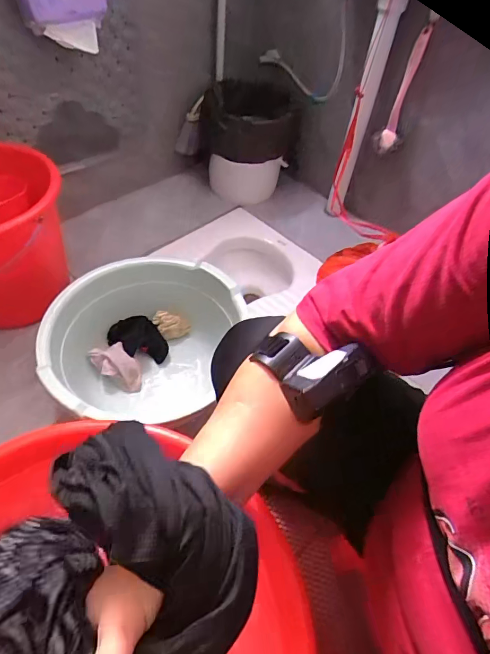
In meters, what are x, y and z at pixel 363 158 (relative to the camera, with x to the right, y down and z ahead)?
(0.329, -0.468, 1.136)

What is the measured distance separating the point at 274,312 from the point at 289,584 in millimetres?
615

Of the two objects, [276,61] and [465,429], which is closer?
[465,429]

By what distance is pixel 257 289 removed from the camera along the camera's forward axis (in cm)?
126.0

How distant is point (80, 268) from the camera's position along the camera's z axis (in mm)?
1120

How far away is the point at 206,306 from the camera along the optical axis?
0.890 meters

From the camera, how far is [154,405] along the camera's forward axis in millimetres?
809

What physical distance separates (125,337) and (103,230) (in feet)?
1.248

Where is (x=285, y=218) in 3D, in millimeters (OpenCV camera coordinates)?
(128, -343, 1293)

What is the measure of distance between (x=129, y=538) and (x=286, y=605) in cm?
40.5

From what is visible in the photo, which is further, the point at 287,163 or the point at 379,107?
the point at 287,163

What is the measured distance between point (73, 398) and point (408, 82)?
3.265ft

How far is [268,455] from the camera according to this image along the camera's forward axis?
30.7 cm

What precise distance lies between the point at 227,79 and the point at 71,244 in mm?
630

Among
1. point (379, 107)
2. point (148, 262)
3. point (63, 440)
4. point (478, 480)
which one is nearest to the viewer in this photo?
point (478, 480)

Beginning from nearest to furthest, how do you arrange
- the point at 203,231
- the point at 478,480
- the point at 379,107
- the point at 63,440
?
the point at 478,480, the point at 63,440, the point at 379,107, the point at 203,231

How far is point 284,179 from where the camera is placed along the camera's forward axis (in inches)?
50.01

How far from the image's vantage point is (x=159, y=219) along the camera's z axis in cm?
116.0

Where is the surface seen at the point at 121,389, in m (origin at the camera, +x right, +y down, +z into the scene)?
(-0.254, 0.128, 0.842)

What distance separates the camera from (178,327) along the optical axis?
2.953 ft

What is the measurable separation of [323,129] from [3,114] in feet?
2.749

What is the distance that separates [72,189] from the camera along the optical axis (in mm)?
1139

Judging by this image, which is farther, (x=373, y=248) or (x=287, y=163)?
(x=287, y=163)
